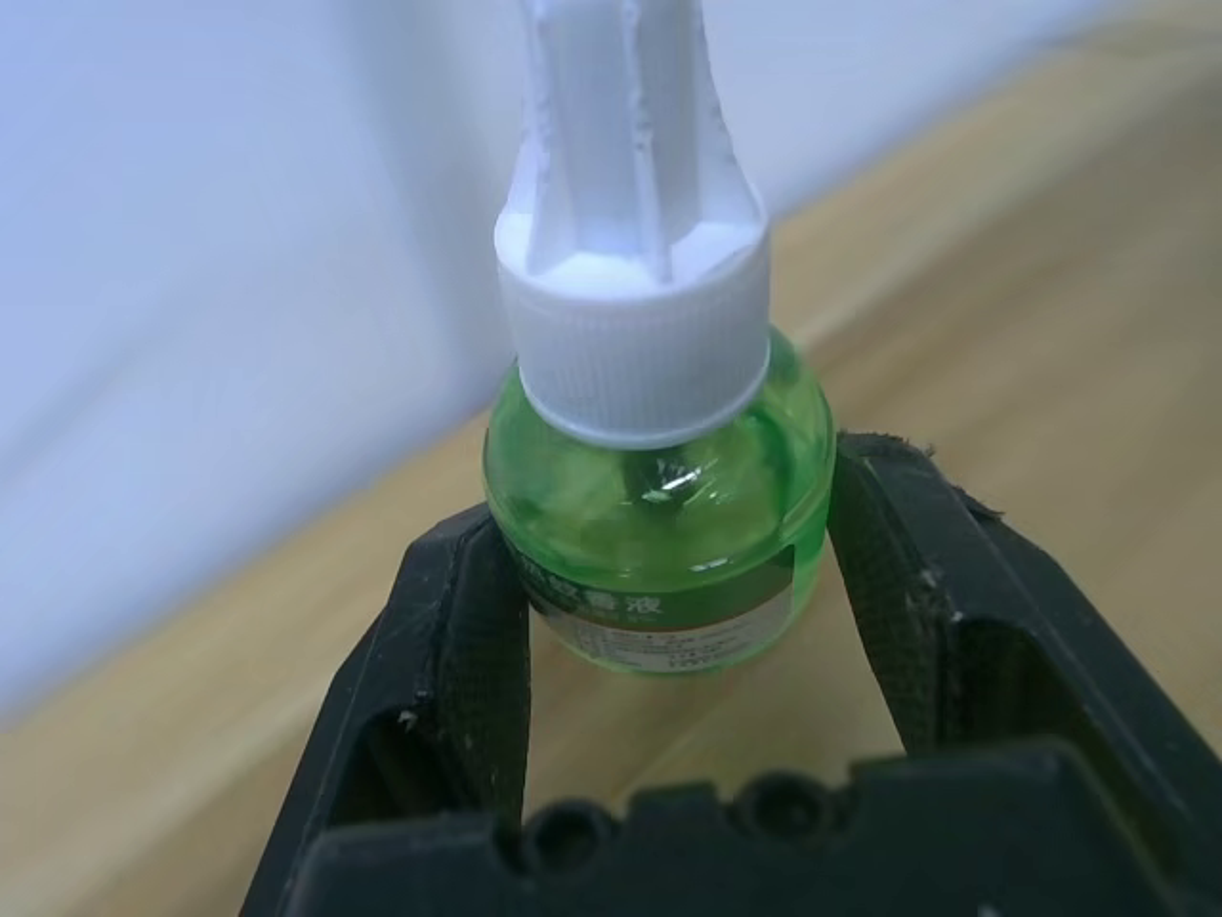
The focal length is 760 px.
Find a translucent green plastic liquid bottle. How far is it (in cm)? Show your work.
Position in the image: (669, 558)
Opposite edges: (506, 535), (829, 487)
Apparent span = sqrt((829 - 506)^2 + (535 - 487)^2) = 327 px
Real span: about 3.6 cm
Distance from the camera = focal length * real span / apparent span = 760 * 3.6 / 327 = 8.4 cm
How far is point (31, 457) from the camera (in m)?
0.16
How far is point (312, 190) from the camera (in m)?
0.17
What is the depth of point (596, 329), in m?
0.06
